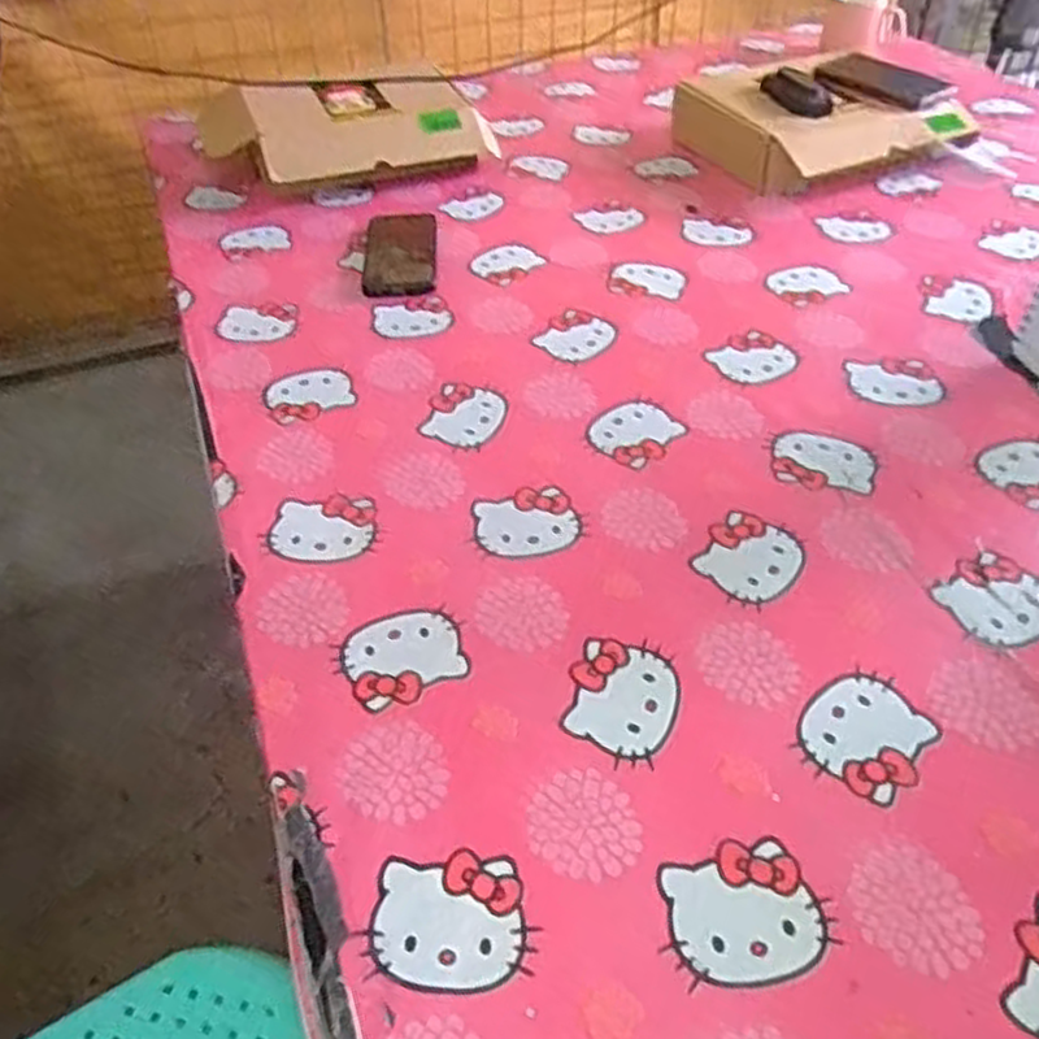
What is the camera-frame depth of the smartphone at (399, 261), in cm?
100.9
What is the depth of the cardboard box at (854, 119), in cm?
115.9
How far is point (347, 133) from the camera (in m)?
1.108
